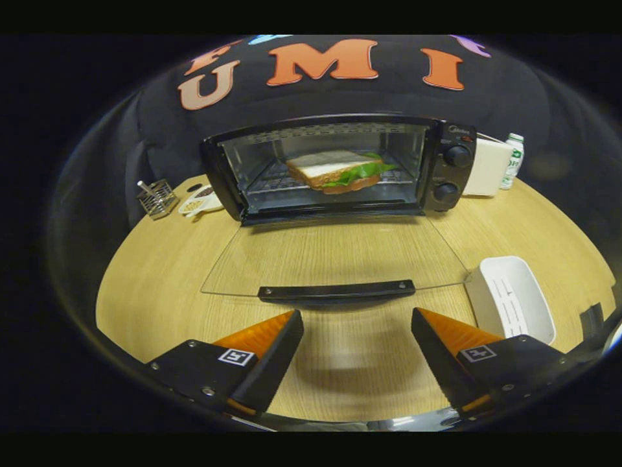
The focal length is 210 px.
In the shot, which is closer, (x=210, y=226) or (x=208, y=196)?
(x=210, y=226)

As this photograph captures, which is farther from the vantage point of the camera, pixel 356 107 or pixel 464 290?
pixel 356 107

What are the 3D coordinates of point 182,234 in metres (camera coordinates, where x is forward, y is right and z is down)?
(0.401, -0.285, -0.001)

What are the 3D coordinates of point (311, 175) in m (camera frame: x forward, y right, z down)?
(0.276, -0.001, -0.089)

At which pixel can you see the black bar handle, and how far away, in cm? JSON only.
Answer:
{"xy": [336, 291], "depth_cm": 21.4}

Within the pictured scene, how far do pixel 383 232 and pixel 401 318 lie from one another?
0.519 ft

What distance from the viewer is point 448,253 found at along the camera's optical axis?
0.247 meters

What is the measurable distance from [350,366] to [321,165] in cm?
29.2

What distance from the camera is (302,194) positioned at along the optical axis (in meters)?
0.356

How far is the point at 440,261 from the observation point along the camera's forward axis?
23.9cm

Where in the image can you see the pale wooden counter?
[149, 285]

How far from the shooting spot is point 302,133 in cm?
22.9

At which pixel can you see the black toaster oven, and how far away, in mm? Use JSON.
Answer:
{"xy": [337, 165], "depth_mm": 282}

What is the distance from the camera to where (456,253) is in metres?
0.244

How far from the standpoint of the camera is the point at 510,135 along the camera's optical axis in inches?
10.61

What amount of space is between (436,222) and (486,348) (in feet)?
0.954

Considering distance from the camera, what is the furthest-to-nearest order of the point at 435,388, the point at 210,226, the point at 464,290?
the point at 210,226
the point at 464,290
the point at 435,388

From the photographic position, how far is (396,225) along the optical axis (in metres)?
0.314

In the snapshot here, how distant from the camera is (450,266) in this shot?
22.9cm

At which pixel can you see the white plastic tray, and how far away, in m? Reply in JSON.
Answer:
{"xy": [509, 305], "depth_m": 0.143}

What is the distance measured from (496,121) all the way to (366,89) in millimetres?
551

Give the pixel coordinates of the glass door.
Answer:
(331,253)
